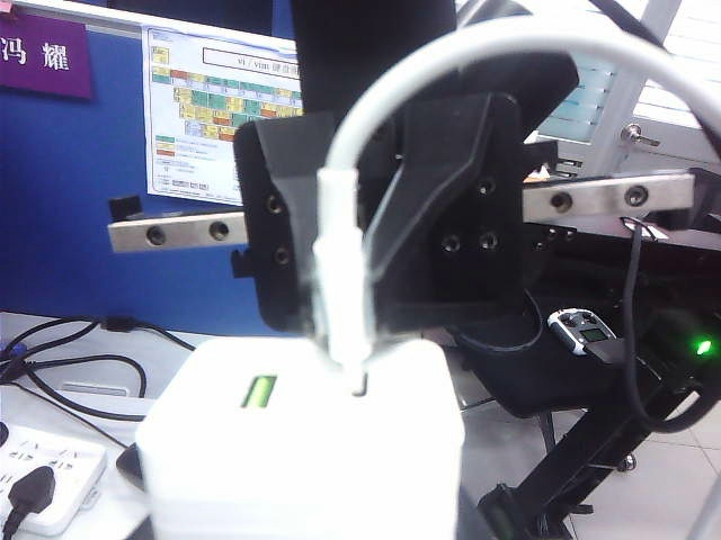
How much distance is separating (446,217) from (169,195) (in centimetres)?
61.8

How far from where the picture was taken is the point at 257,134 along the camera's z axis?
0.134 metres

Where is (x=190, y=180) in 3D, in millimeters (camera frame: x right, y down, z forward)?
(-234, -119, 670)

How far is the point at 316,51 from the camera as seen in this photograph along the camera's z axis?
5.64 inches

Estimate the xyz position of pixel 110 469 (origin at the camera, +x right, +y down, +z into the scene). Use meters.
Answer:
(-0.277, 0.212, 0.550)

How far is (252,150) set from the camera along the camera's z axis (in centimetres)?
13.6

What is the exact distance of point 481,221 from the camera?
0.137 metres

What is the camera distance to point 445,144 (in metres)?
0.125

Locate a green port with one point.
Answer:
[258, 390]

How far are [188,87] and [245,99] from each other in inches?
2.60

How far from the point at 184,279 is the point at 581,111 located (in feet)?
5.442

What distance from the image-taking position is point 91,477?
0.514 m

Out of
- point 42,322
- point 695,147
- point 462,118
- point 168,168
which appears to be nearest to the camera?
point 462,118

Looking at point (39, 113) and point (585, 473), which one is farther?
point (39, 113)

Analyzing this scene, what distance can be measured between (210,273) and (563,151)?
1593 millimetres

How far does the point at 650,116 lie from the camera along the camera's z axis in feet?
6.129

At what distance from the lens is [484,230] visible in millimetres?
138

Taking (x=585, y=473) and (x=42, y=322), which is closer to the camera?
(x=585, y=473)
